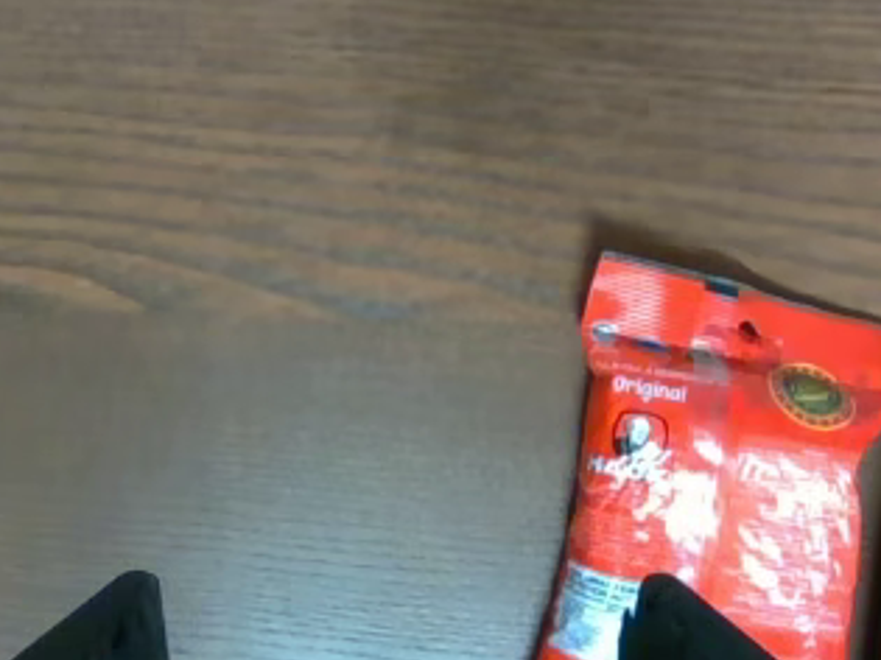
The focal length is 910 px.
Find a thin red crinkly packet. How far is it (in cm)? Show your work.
Position in the image: (750, 384)
Edges: (578, 488), (860, 533)
Span in the image = √((860 - 578)² + (533 - 488)²) = 286 px
Actual span ≈ 9.1 cm
Depth = focal length × actual span / span in the image = 910 × 9.1 / 286 = 29.0 cm
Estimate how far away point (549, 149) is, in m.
0.34
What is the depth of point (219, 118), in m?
0.35
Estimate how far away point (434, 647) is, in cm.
33.3
